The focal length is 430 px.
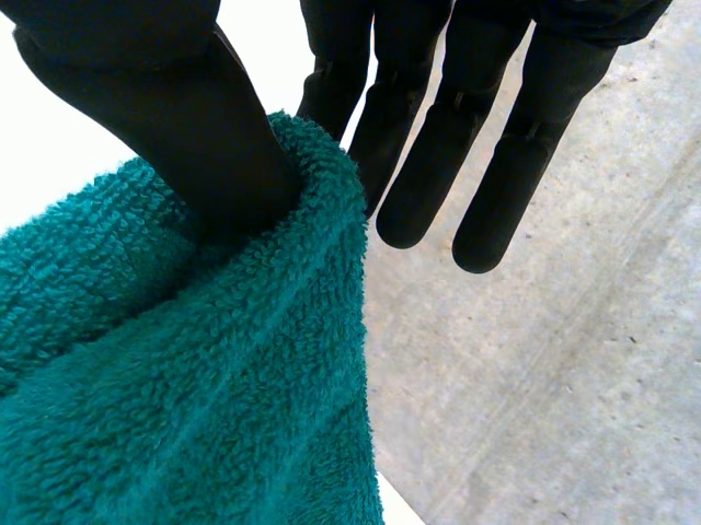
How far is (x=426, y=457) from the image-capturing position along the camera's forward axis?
730mm

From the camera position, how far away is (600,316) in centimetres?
63.9

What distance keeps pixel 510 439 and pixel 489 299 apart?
0.224 metres

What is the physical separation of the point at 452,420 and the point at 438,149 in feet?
2.224

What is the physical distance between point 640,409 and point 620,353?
0.076 m

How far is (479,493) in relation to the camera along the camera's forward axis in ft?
2.194

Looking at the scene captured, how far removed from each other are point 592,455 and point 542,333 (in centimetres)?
18.1

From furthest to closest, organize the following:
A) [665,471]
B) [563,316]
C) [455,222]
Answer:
[455,222], [563,316], [665,471]

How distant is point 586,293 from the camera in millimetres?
657

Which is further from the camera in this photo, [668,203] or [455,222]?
[455,222]

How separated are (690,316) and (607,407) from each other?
0.166 metres

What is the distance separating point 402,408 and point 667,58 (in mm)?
725

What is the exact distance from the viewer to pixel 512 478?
0.649m

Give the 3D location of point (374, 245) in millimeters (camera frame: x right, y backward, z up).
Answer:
(57, -909, 28)

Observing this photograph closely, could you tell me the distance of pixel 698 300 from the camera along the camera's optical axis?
0.578 m

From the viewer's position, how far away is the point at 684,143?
0.637m

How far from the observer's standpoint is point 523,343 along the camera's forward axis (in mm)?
691

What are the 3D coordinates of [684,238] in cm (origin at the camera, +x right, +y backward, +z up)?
(47.8, -60.5, 2.8)

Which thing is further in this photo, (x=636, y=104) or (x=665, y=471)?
(x=636, y=104)

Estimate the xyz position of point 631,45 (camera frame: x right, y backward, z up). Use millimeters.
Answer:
(477, -715, 358)

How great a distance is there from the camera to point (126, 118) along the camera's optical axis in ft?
0.207

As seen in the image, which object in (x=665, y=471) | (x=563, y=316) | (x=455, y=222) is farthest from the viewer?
(x=455, y=222)

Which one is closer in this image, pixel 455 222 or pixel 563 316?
pixel 563 316
